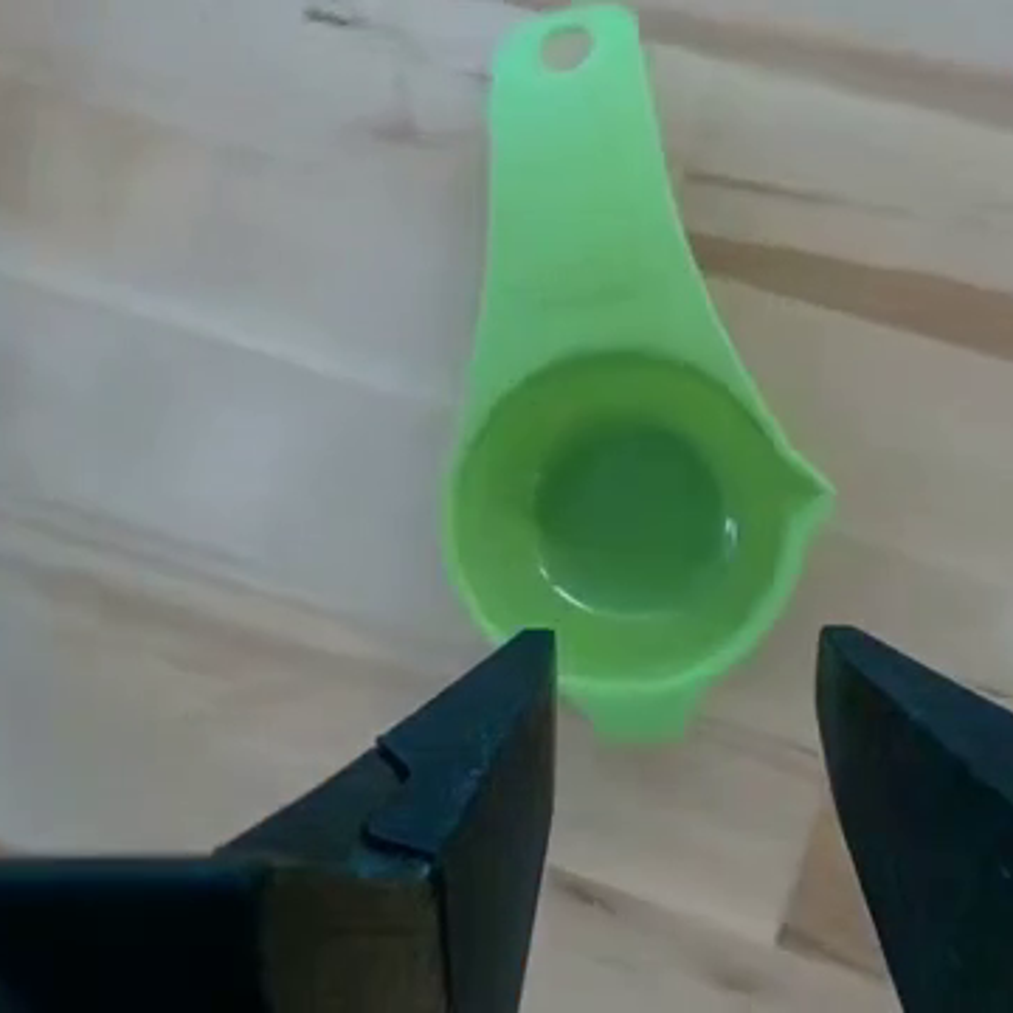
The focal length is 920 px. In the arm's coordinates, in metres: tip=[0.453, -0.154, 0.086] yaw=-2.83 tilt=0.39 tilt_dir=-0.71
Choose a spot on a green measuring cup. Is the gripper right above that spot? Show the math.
Green measuring cup: at (637, 521)
Where the gripper would land: (738, 602)
Error right in the picture ≈ -0.024 m
Error up in the picture ≈ 0.014 m
Picture right, in the arm's axes = (cos(yaw), sin(yaw)) = (cos(-2.83), sin(-2.83)) = (-0.952, -0.307)
Picture up, in the arm's axes = (-sin(yaw), cos(yaw)) = (0.307, -0.952)
Move = error right * picture right + error up * picture up = -0.024 * (-0.952, -0.307) + 0.014 * (0.307, -0.952) = (0.027, -0.006) m
New position = tip + move = (0.453, -0.154) + (0.027, -0.006) = (0.480, -0.160) m
Length of the move = sqrt(0.027^2 + (-0.006)^2) = 0.028 m
Lined up (within 0.02 m)? 0.028 >= 0.02, so no
